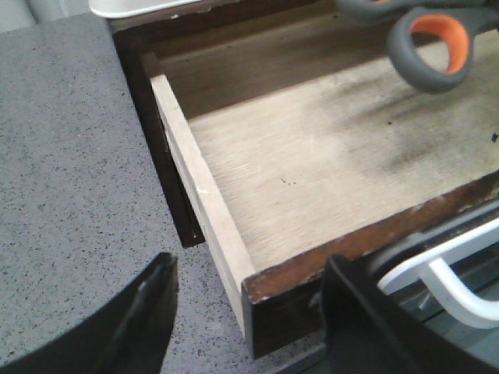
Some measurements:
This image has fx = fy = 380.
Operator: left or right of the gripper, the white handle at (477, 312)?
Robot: right
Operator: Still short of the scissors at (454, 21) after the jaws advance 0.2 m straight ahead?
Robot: no
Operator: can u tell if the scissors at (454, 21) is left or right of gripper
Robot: right
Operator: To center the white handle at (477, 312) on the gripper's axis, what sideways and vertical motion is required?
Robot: 8.7 cm right; 3.0 cm down
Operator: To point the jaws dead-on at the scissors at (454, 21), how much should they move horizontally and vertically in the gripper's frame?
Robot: 9.0 cm right; 7.4 cm up
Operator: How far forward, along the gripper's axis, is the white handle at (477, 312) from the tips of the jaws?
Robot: about 2.1 cm
